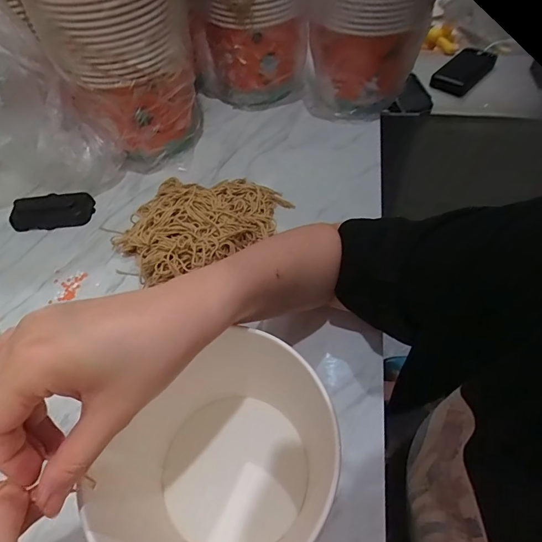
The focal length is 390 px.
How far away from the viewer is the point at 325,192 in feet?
1.799

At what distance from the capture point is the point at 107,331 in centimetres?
20.2

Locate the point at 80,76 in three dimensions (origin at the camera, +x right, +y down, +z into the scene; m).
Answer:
(-0.233, -0.238, 0.483)

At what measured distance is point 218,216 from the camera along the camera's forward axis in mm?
472

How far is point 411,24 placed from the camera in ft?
1.864

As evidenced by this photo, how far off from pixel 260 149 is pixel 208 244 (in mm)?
256

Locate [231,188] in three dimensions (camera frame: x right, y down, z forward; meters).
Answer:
(-0.051, -0.107, 0.512)

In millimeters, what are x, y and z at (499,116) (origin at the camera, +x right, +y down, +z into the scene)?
(437, -295, 755)

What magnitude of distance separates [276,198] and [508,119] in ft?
1.765

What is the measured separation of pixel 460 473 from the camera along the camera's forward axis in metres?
0.288

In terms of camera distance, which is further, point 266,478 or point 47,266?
point 47,266

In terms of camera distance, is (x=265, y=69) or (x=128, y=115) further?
(x=265, y=69)

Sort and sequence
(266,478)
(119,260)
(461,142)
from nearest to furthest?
(266,478) < (119,260) < (461,142)

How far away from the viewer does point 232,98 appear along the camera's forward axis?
675 mm

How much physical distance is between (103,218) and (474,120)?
2.290ft

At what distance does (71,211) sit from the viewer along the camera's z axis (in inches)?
21.55

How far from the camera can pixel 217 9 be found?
1.834 feet

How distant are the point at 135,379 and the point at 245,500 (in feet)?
0.672

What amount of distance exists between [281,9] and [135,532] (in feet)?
1.995

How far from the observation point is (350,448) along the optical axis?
14.39 inches

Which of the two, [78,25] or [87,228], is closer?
[78,25]

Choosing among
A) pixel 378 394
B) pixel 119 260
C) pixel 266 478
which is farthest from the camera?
pixel 119 260

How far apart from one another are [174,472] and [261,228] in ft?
0.930
